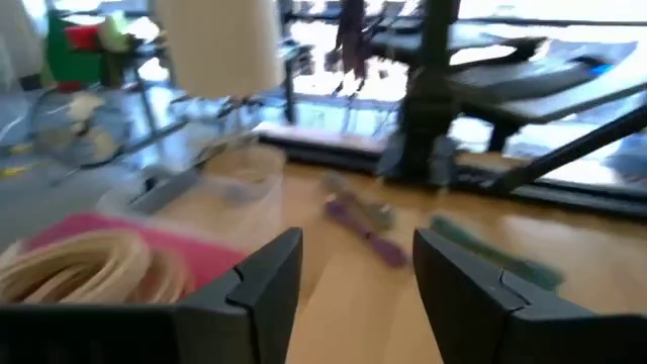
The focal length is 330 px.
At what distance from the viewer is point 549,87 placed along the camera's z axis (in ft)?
2.580

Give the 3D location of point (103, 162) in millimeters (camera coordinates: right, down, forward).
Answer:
(-1567, -158, 2278)

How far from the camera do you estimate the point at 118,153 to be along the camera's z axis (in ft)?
7.678

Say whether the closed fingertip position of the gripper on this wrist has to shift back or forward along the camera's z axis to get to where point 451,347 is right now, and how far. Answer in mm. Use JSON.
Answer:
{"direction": "back", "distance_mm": 30}

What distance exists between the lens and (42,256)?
31.1 cm

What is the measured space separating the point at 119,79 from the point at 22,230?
145.5 centimetres

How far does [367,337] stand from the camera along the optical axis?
32.6 cm

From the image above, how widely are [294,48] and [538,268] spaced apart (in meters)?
1.867

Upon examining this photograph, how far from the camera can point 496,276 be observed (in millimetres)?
71

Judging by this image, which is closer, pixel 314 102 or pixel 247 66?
pixel 247 66

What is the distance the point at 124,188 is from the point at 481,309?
483 millimetres

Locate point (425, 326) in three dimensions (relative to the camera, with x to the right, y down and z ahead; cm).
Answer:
(10.2, 14.6, 33.6)

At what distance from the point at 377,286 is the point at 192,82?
1.168 feet

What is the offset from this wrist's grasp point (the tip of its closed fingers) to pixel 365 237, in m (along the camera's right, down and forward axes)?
(0.043, 0.053, 0.339)

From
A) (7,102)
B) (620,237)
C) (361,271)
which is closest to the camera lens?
(361,271)

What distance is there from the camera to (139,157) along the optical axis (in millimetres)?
2497

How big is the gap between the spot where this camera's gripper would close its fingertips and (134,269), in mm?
259

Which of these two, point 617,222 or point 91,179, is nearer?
point 617,222

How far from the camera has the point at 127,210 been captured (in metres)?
0.437

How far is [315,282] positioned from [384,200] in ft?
0.652

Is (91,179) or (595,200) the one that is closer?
(595,200)

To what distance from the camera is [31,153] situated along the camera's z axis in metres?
2.530

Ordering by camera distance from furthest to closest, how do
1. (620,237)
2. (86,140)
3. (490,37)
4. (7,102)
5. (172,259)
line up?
(7,102), (86,140), (490,37), (620,237), (172,259)

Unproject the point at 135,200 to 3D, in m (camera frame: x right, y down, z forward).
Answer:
(-0.265, 0.022, 0.453)

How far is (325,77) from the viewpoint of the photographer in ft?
9.913

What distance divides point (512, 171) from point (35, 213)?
247.2 cm

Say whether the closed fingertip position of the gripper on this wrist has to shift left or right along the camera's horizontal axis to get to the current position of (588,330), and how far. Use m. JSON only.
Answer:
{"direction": "right", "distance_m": 0.024}
